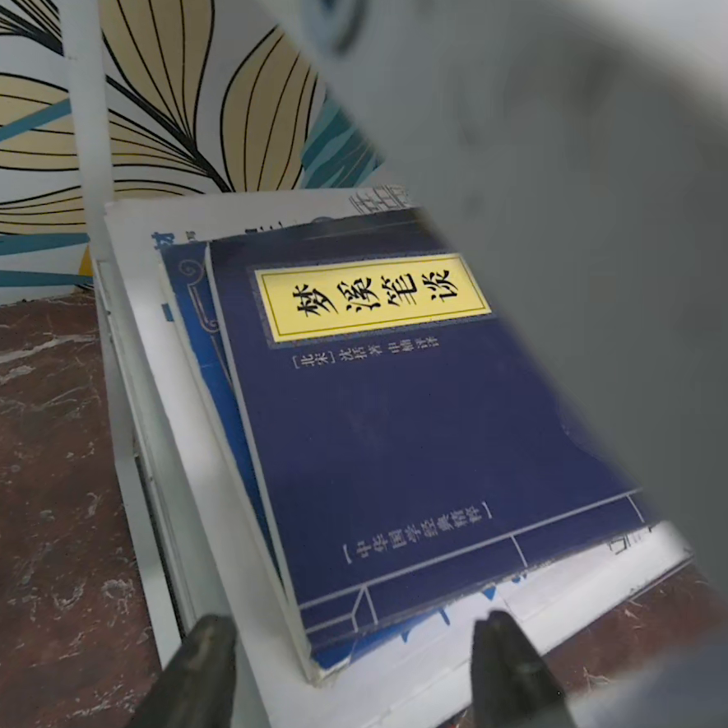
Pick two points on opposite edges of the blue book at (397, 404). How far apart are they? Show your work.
Actual span ~ 14.0 cm
Endpoints: (321, 223), (476, 590)
Span in the image = sqrt((476 - 321)**2 + (590 - 223)**2) = 398 px
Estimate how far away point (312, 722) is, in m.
0.138
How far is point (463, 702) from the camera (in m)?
0.164
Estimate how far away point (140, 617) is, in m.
0.312
